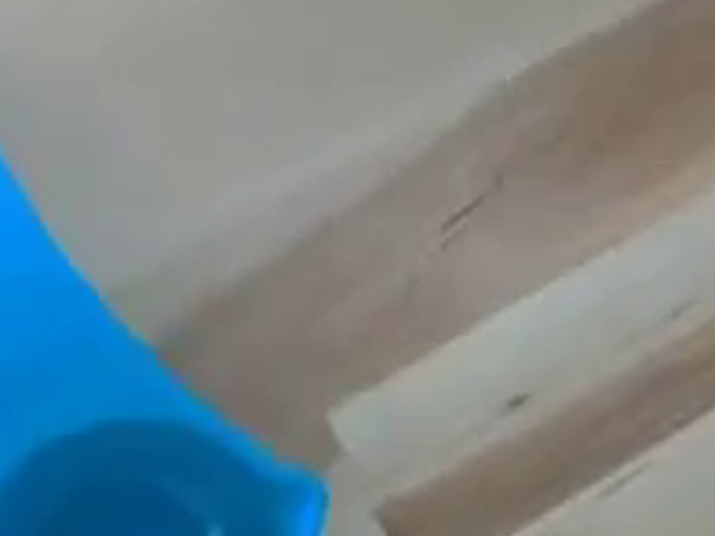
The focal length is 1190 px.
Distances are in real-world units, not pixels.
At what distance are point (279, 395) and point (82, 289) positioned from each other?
0.185 ft

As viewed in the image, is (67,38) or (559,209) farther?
(559,209)

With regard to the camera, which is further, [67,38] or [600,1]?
[600,1]

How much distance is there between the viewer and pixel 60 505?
0.201m

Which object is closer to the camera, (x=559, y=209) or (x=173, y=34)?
(x=173, y=34)

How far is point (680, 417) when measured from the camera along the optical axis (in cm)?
27.2

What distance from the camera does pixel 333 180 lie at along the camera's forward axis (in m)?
0.252

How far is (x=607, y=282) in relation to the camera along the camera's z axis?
0.881 ft

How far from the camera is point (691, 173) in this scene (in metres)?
0.277

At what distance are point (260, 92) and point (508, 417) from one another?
0.286 ft

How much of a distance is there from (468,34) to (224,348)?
86mm

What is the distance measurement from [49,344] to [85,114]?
5.7 cm

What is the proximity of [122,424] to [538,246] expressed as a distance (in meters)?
0.106

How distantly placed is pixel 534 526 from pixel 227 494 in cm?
8.1

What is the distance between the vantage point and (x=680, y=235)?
27.5 centimetres

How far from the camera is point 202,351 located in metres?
0.240

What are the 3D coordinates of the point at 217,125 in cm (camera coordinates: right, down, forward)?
(-2.9, -2.9, 24.5)

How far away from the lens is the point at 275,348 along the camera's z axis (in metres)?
0.245

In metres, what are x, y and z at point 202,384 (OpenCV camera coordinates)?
(-0.032, 0.024, 0.240)

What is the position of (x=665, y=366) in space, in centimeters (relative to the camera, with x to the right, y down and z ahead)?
(6.9, 2.3, 27.1)

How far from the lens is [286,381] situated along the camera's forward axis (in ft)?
0.804
